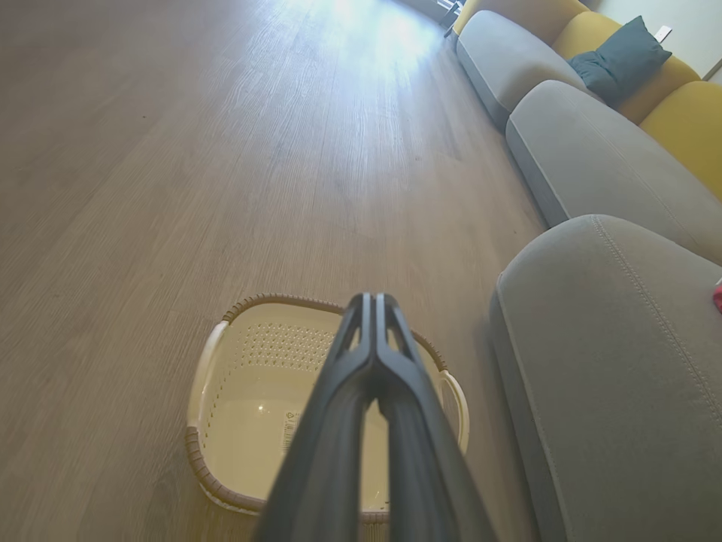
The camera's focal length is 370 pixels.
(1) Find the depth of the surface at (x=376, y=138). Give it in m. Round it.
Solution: 1.17 m
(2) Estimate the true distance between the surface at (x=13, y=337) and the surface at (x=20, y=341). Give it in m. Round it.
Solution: 0.01 m
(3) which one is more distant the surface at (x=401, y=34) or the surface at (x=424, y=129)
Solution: The surface at (x=401, y=34)
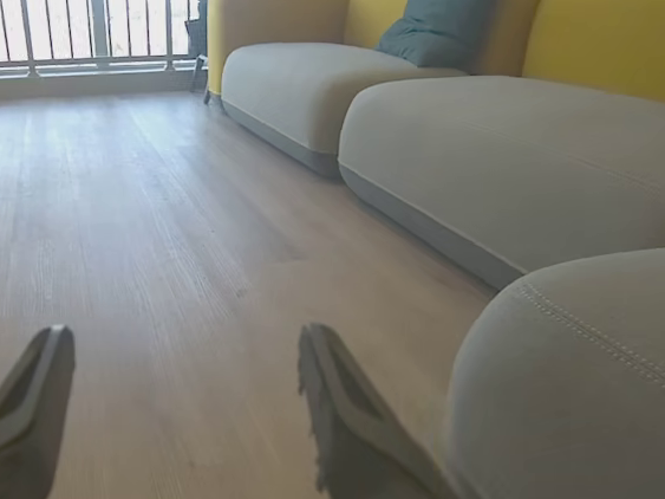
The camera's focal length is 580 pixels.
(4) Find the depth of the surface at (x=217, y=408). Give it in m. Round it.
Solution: 0.89 m
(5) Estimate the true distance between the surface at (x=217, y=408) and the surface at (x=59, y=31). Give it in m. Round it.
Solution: 3.09 m
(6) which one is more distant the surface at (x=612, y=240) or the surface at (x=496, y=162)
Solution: The surface at (x=496, y=162)
